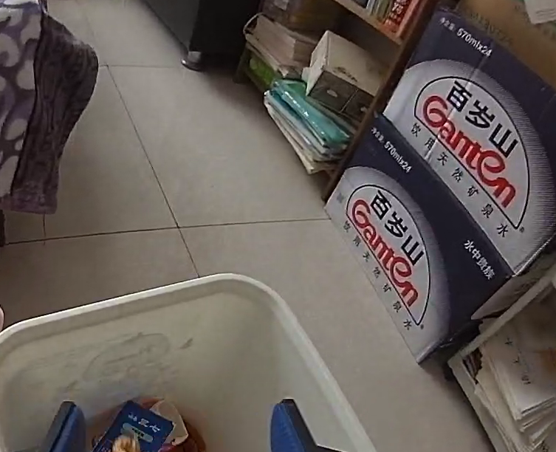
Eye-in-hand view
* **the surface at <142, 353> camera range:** 33 centimeters
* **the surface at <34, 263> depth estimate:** 57 centimeters
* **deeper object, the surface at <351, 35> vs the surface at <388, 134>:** the surface at <351, 35>
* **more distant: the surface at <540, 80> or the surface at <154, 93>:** the surface at <154, 93>
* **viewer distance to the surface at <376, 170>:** 79 centimeters
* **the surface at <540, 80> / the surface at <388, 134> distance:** 30 centimeters
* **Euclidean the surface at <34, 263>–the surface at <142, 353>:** 34 centimeters
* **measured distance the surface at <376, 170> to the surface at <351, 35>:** 47 centimeters
